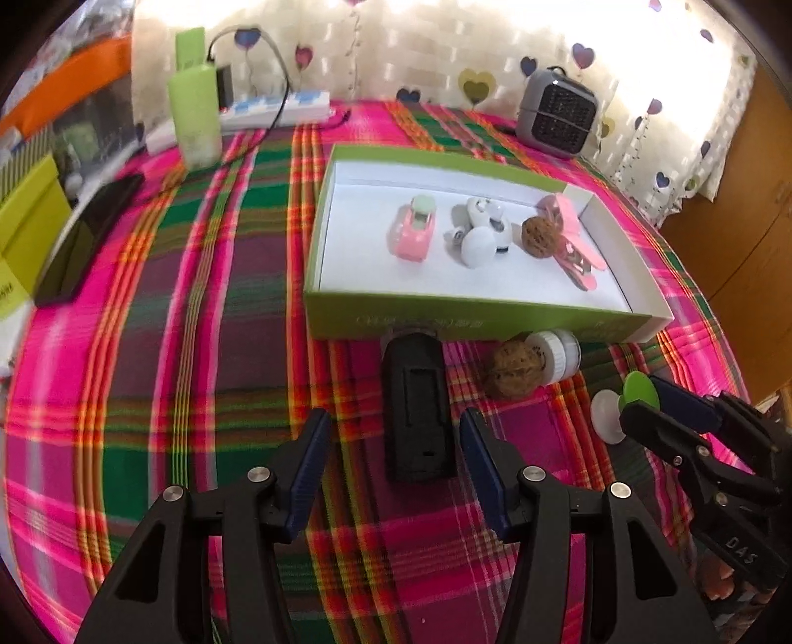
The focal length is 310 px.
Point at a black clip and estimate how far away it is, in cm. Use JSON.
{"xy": [419, 411], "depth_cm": 11.5}
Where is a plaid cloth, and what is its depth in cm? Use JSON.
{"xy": [197, 347], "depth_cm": 13.3}
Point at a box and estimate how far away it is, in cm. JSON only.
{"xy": [445, 325], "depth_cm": 13.9}
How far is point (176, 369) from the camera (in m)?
0.126
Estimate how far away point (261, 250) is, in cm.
17.2
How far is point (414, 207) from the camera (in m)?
0.177
